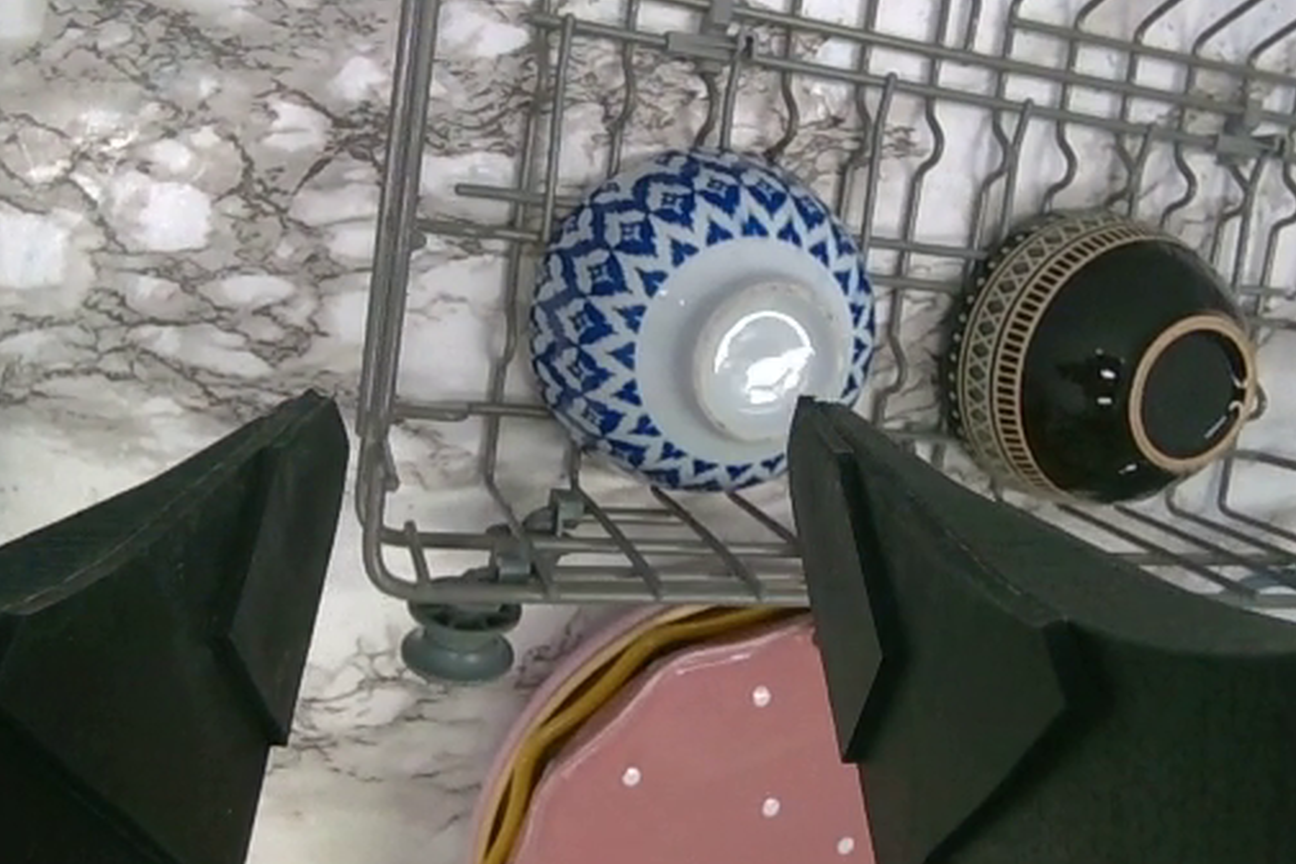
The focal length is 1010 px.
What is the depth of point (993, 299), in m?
0.358
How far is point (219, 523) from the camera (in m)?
0.104
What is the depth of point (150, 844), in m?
0.089
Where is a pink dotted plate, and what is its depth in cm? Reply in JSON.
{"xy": [708, 788], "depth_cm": 32.4}
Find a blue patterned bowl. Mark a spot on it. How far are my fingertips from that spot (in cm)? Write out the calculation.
Where the fingertips would meet: pixel (564, 426), depth ~ 14.9 cm
Blue patterned bowl: pixel (700, 291), depth ~ 29.0 cm
Ahead = object depth - fingertip depth = 29.0 - 14.9 = 14.1 cm
Right of the fingertips ~ 3.3 cm
Down from the fingertips ~ -2.1 cm
Distance = sqrt(ahead**2 + right**2 + down**2) = sqrt(14.1**2 + 3.3**2 + (-2.1)**2) = 14.6 cm
